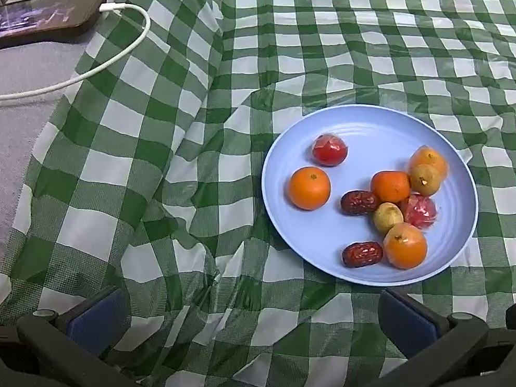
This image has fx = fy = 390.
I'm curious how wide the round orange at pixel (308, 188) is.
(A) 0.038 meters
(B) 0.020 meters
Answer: A
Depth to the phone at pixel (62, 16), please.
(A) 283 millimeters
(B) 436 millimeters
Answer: A
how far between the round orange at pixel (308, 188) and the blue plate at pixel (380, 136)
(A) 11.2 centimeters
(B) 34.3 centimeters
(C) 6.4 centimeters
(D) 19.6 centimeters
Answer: A
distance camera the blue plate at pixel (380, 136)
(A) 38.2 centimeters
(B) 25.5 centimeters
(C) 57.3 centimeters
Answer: A
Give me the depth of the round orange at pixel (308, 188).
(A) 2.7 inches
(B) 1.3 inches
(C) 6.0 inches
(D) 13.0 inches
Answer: D
